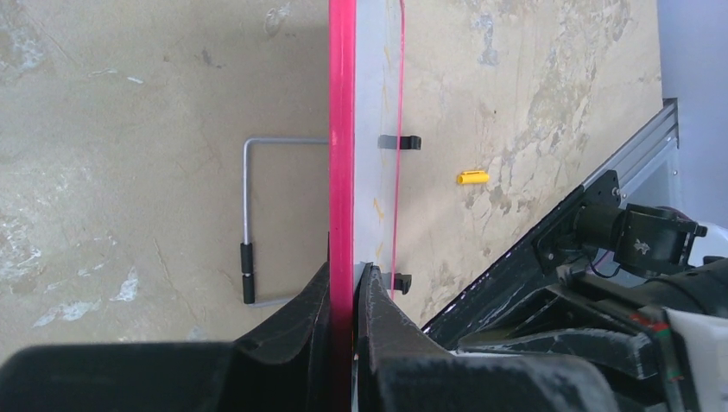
1. camera to the spot at (683, 123) distance pls
The picture puts the spot at (683, 123) at a depth of 64.3 cm.
2. Please tell me the depth of the spot at (211, 72) as seen from the camera.
The estimated depth of the spot at (211, 72) from the camera is 28.9 cm.
3. What's the straight distance from the spot at (484, 313) over to the spot at (411, 389)?
Measured point to point, the spot at (484, 313) and the spot at (411, 389) are 52.1 cm apart.
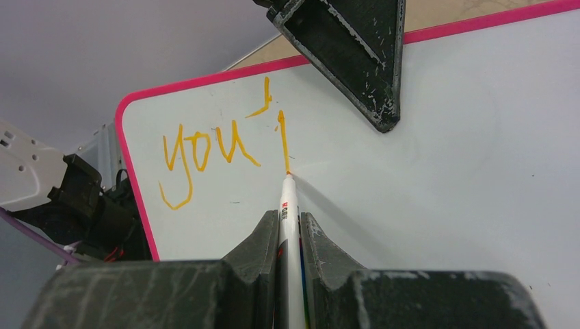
4. camera to the spot at (151, 140) distance pls
The picture puts the spot at (151, 140) at a depth of 21.4 cm.
5. Please tell me the depth of the spot at (319, 255) as seen from the camera.
The estimated depth of the spot at (319, 255) from the camera is 9.0 cm.
6. What's the straight distance from the spot at (479, 63) over to the spot at (319, 255)?
Measured point to point, the spot at (479, 63) and the spot at (319, 255) are 12.8 cm apart.
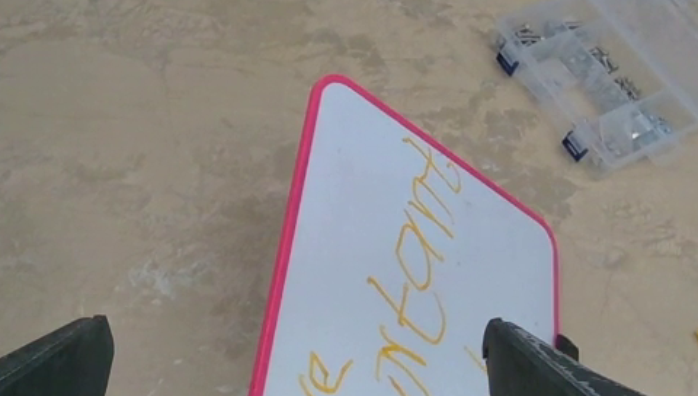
7. camera to the spot at (29, 370) distance pls
The picture puts the spot at (29, 370) at a depth of 10.5 cm.
8. Please tell me the depth of the spot at (492, 200) as seen from the camera.
The estimated depth of the spot at (492, 200) from the camera is 49.8 cm.
9. What's the straight distance from the spot at (182, 286) over to the spot at (83, 51)?
Measured point to point, the spot at (182, 286) and the spot at (83, 51) are 26.6 cm apart.
